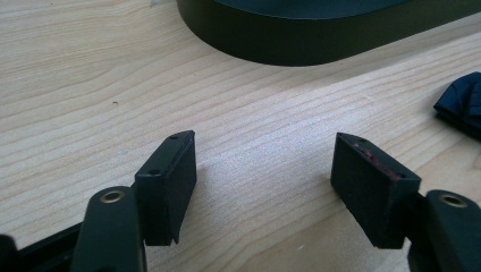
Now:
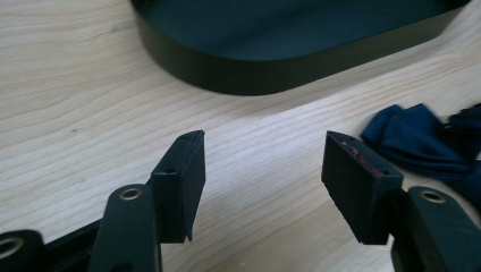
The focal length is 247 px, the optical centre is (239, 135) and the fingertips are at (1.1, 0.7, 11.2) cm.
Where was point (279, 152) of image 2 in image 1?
[336, 125]
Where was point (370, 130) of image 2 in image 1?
[446, 100]
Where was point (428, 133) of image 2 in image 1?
out of view
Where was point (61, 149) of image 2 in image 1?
[103, 120]
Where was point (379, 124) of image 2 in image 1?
[460, 92]
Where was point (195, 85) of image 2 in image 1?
[237, 56]
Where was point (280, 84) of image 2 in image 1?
[331, 53]
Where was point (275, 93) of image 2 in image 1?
[326, 63]
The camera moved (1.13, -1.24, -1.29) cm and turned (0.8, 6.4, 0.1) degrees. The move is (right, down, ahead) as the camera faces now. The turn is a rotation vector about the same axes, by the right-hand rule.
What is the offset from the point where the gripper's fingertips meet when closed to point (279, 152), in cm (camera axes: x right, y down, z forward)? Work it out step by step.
Match in image 1: (336, 125)
Lens distortion: small
Without the rotation = (336, 125) rotated by (-0.8, -6.4, -0.1) degrees = (305, 129)
Parallax in x = 305 − 279 = 26 px
Pixels from centre = 305 − 239 = 66 px
Depth = (focal length × move right − pixels from centre × move ahead) / parallax = (247 × 1.13 − 66 × (-1.29)) / 26 = (279.11 − (-85.14)) / 26 = 364.25 / 26 = 14.0 cm
Right of the camera = (x − centre x) × depth / focal length = (279 − 239) × 14.0 / 247 = 2.3 cm
Down from the camera = (y − centre y) × depth / focal length = (152 − 135) × 14.0 / 247 = 1.0 cm
From the fingertips = (right, down, depth) − fingertips = (2.3, 1.0, 14.0) − (1.1, 0.7, 11.2) = (1.2, 0.3, 2.8) cm
Between the fingers? no
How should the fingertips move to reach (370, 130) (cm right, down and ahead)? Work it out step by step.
Match in image 1: (446, 100)
Lens distortion: small
Without the rotation = (446, 100) rotated by (-0.8, -6.4, -0.1) degrees = (403, 106)
Parallax in x = 403 − 370 = 33 px
Pixels from centre = 403 − 239 = 164 px
Depth = (focal length × move right − pixels from centre × move ahead) / parallax = (247 × 1.13 − 164 × (-1.29)) / 33 = (279.11 − (-211.56)) / 33 = 490.67 / 33 = 14.9 cm
Right of the camera = (x − centre x) × depth / focal length = (370 − 239) × 14.9 / 247 = 7.9 cm
Down from the camera = (y − centre y) × depth / focal length = (130 − 135) × 14.9 / 247 = -0.3 cm
From the fingertips = (right, down, depth) − fingertips = (7.9, -0.3, 14.9) − (1.1, 0.7, 11.2) = (6.8, -1.0, 3.7) cm
Between the fingers? no
